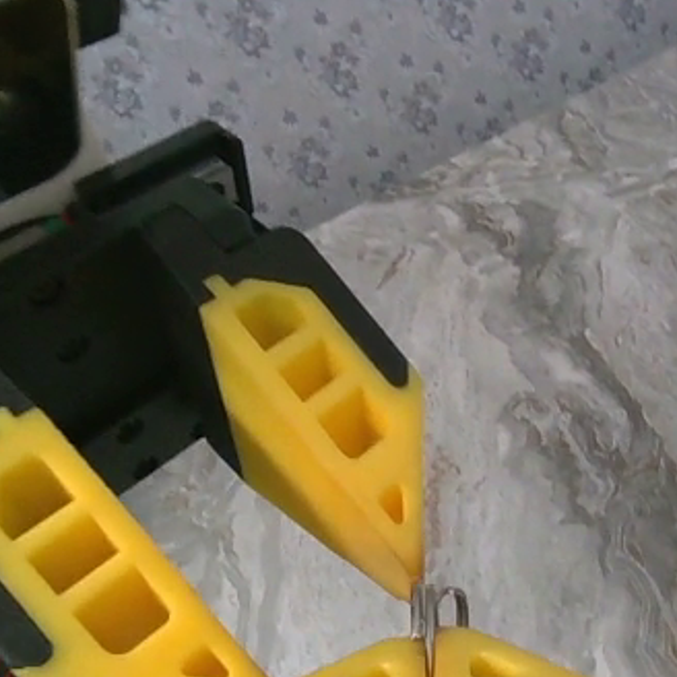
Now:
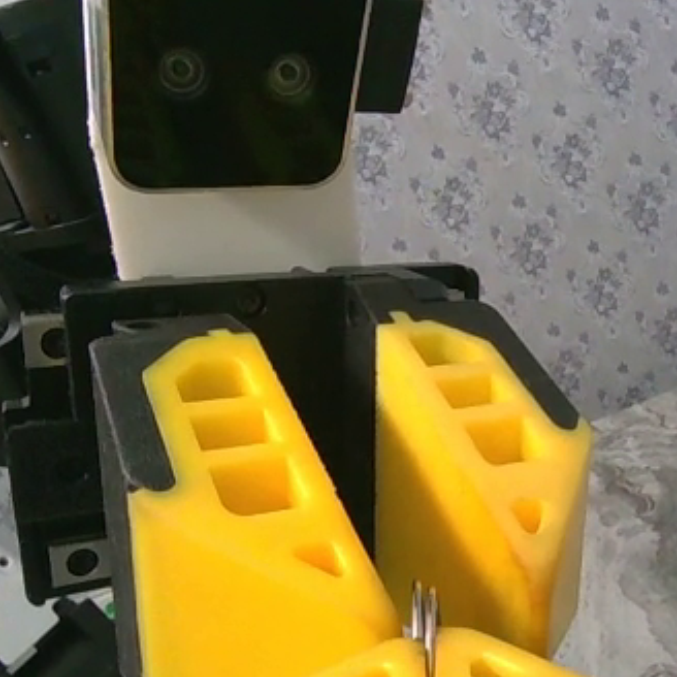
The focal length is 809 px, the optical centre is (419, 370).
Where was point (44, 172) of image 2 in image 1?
moved
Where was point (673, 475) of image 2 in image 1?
[533, 209]
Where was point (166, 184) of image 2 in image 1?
moved
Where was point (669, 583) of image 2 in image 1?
[530, 315]
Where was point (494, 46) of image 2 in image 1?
out of view
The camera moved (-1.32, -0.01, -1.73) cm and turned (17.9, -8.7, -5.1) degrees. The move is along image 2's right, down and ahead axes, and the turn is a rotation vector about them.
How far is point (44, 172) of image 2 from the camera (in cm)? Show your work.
Match in image 1: it moved, so can't triangulate
Depth ≈ 19.9 cm
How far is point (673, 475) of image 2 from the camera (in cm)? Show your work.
Match in image 1: (533, 209)
Lens distortion: small
With the camera's turn undone = (533, 209) rotated by (-17.9, 8.7, 5.1) degrees = (664, 480)
Disparity in x = 664 - 673 = -9 px, too small to triangulate
Depth ≈ 63.2 cm
